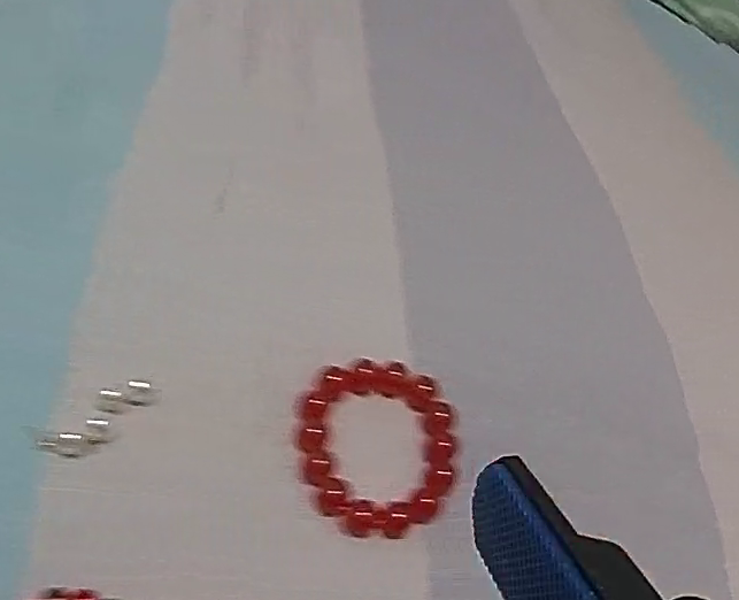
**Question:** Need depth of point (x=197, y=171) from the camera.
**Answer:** 36.8 cm

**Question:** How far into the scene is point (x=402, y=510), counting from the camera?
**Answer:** 26.4 cm

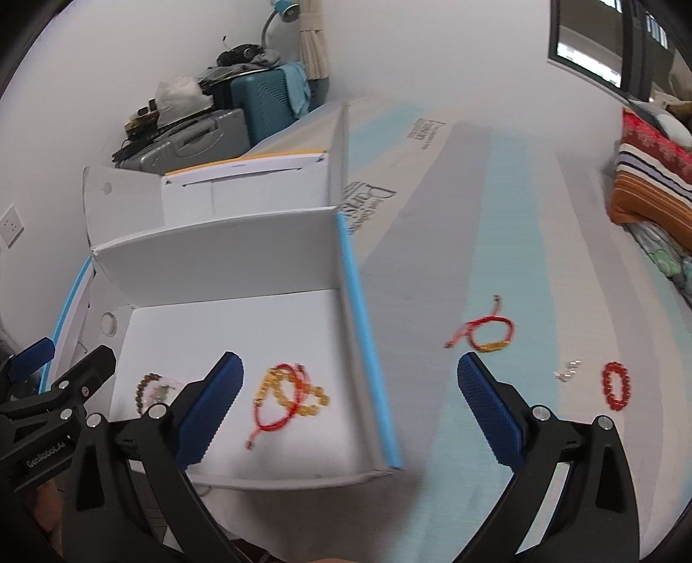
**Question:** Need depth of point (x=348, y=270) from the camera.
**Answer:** 20.5 cm

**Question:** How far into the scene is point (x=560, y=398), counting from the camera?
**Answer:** 22.3 cm

